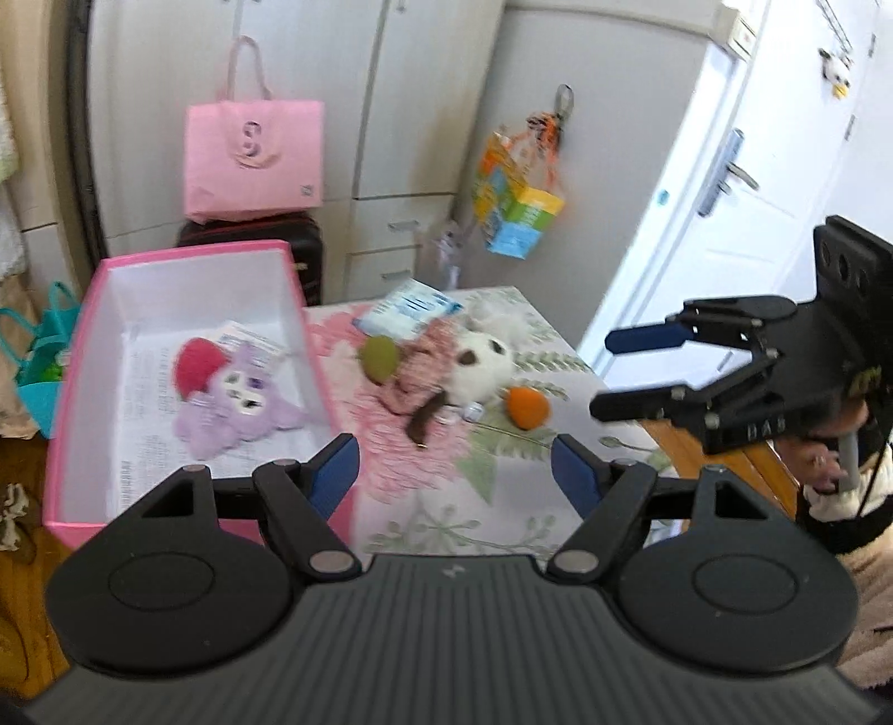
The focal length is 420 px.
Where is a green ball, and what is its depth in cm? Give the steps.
Pixel: (379, 353)
Edge pixels: (363, 371), (396, 343)
Size in the image = √((396 - 363)² + (371 - 343)²) = 43 px
Actual size ≈ 4.5 cm
Depth = focal length × actual size / size in the image = 420 × 4.5 / 43 = 44.0 cm
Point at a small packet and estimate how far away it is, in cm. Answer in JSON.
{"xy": [404, 313], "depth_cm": 50.4}
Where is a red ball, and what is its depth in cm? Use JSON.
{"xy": [200, 358], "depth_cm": 34.6}
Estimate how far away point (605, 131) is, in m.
0.754
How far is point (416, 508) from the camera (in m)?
0.334
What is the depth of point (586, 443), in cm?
43.2
